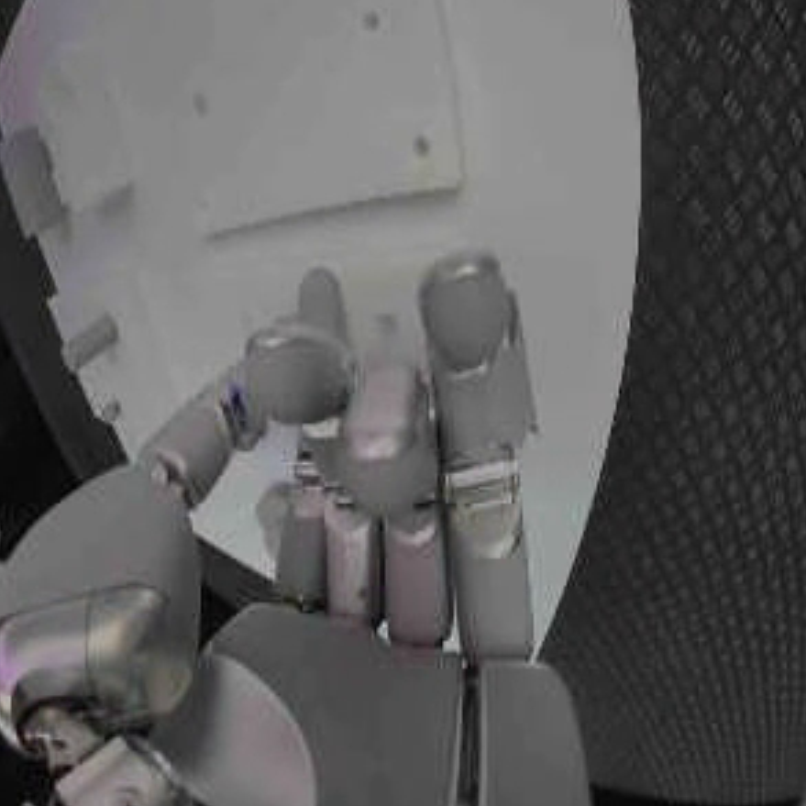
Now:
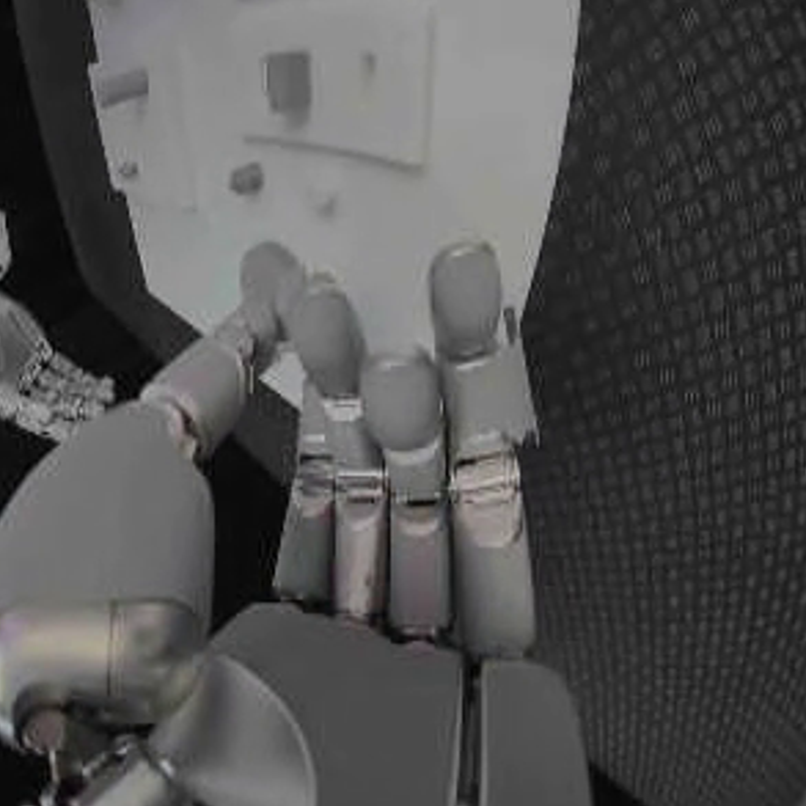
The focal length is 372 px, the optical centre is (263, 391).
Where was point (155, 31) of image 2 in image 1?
[115, 274]
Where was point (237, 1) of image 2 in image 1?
[207, 247]
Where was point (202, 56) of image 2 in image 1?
[175, 306]
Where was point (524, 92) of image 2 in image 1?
[571, 326]
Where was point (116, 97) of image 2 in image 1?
[89, 353]
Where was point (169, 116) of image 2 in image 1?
[149, 369]
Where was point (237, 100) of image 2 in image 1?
[228, 356]
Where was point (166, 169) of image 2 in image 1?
[156, 417]
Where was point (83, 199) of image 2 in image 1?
[67, 418]
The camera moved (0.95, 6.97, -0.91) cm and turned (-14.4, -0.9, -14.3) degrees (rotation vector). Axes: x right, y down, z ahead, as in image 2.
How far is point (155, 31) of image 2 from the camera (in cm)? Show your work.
Match in image 1: (115, 274)
Lens distortion: too large to triangulate
Depth: about 21.0 cm
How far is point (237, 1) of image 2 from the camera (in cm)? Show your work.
Match in image 1: (207, 247)
Lens distortion: too large to triangulate
Depth: about 15.6 cm
